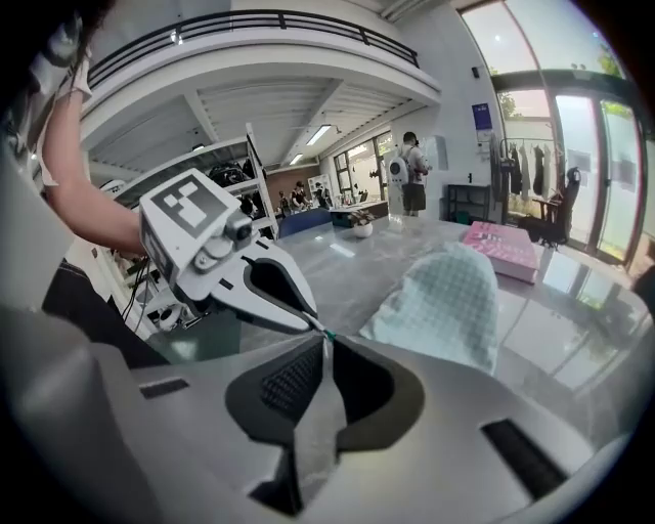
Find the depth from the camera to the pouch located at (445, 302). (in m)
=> 0.141 m
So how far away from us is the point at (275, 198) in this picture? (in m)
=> 4.851 m
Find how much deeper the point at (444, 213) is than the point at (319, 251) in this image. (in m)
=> 1.991 m
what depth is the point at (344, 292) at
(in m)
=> 0.268 m
